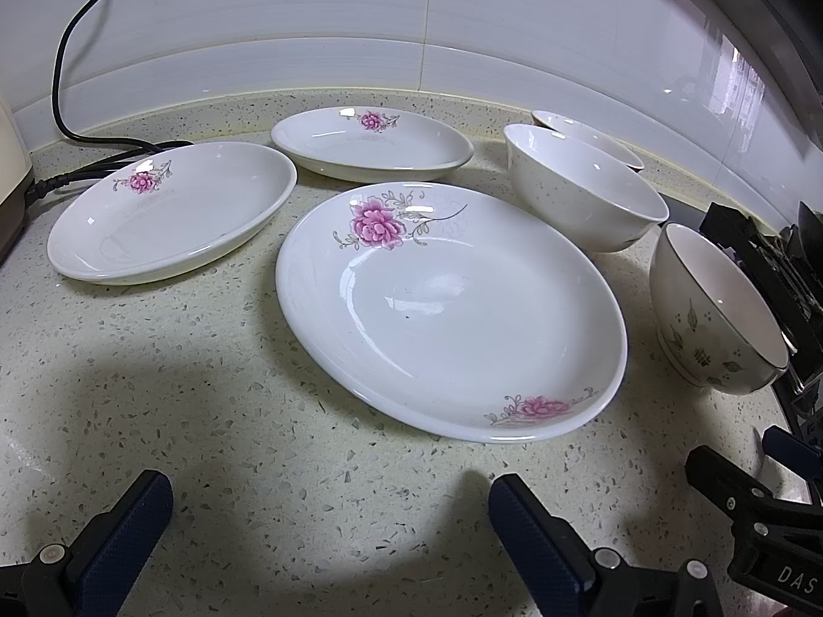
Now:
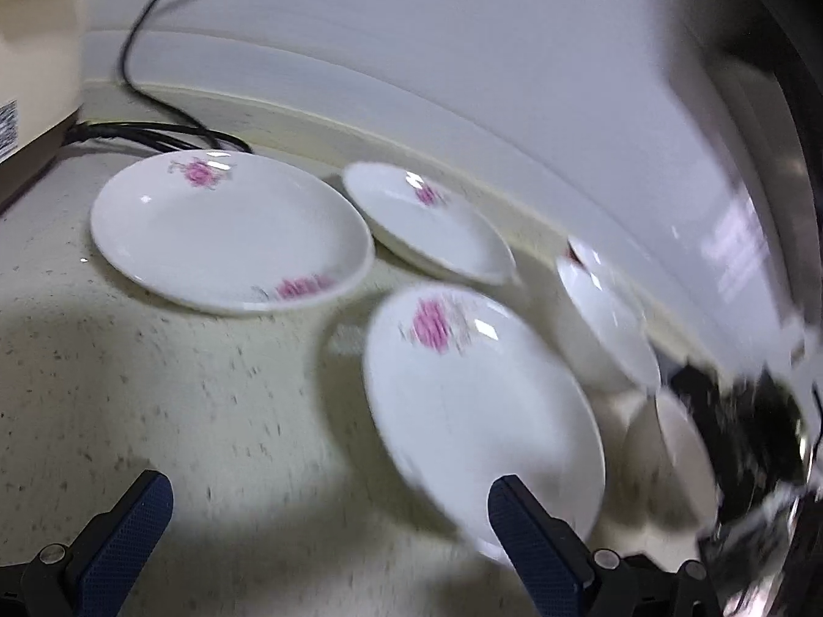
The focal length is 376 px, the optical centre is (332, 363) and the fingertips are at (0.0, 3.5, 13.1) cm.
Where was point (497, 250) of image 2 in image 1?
[453, 142]
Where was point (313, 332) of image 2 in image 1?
[254, 270]
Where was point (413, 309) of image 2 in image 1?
[348, 214]
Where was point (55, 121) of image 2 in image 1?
[10, 190]
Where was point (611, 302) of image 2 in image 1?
[586, 149]
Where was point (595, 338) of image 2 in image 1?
[571, 186]
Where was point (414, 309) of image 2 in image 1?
[349, 214]
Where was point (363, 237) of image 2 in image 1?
[287, 171]
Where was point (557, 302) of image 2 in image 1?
[516, 164]
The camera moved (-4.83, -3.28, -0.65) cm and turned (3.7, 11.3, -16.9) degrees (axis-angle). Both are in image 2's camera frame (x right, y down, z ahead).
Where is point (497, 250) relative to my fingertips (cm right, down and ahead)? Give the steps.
Same point in image 1: (453, 142)
Lens distortion: too large to triangulate
Estimated depth ~ 28.4 cm
Right of the camera ~ 13.9 cm
Down from the camera ~ -9.4 cm
Offset = (right, down, depth) - fingertips = (13.9, -9.4, 28.4) - (0.0, 3.5, 13.1) = (13.9, -12.9, 15.3) cm
Between the fingers? no
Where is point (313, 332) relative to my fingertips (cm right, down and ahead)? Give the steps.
Same point in image 1: (254, 270)
Lens distortion: small
Corrected for the turn = (254, 270) rotated by (-3.7, -11.3, 16.9) degrees = (204, 260)
Disparity in x = 204 - 313 = -109 px
Pixels from centre = 204 - 332 = -128 px
Depth = (focal length * move right - pixels from centre * move ahead) / disparity = (376 * (-4.83) - (-128) * (-0.65)) / (-109) = (-1816.08 - 83.2) / (-109) = -1899.28 / (-109) = 17.4 cm
Right of the camera = (x - centre x) * depth / focal length = (313 - 332) * 17.4 / 376 = -0.9 cm
Down from the camera = (y - centre y) * depth / focal length = (332 - 363) * 17.4 / 376 = -1.4 cm
Offset = (right, down, depth) - fingertips = (-0.9, -1.4, 17.4) - (0.0, 3.5, 13.1) = (-0.9, -4.9, 4.3) cm
Between the fingers? no
